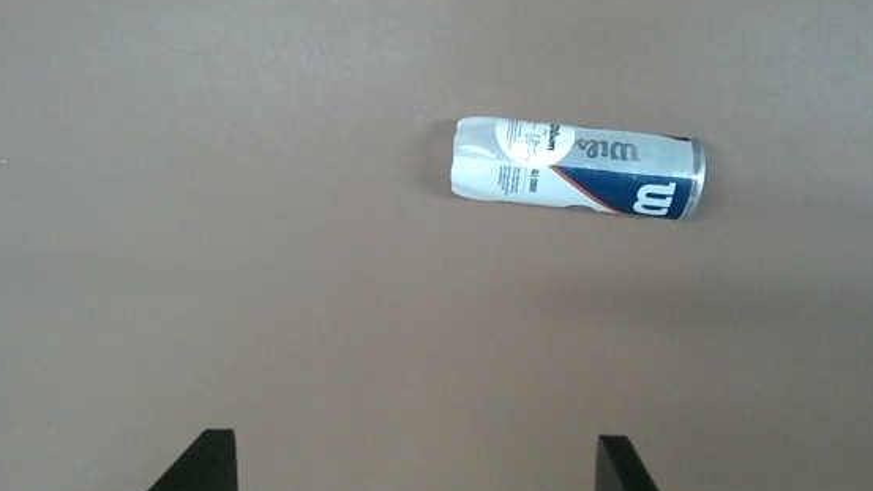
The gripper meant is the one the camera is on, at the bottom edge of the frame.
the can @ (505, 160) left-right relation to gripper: right
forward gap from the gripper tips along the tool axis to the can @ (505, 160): 37.2 centimetres
